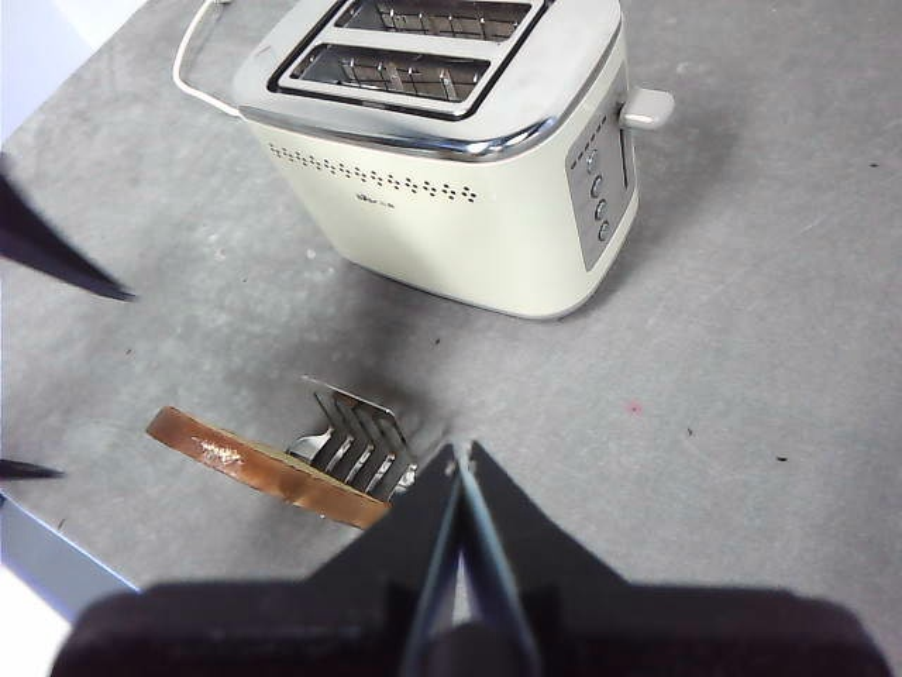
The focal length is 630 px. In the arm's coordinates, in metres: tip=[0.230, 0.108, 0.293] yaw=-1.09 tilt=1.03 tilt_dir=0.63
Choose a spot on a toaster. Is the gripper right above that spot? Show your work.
Toaster: pixel (448, 134)
Spot straight below the gripper: below the image
Gap right in the image ≈ -0.030 m
Gap up in the image ≈ 0.237 m
Image right, in the arm's axes = (cos(yaw), sin(yaw)) = (cos(-1.09), sin(-1.09)) = (0.462, -0.887)
Image up, in the arm's axes = (-sin(yaw), cos(yaw)) = (0.887, 0.462)
Move = gap right × image right + gap up × image up = -0.030 × (0.462, -0.887) + 0.237 × (0.887, 0.462) = (0.196, 0.136) m
New position = tip + move = (0.230, 0.108) + (0.196, 0.136) = (0.426, 0.244) m
Length of the move = √(0.196² + 0.136²) = 0.239 m
Lined up (within 0.02 m)? 0.239 ≥ 0.02, so no
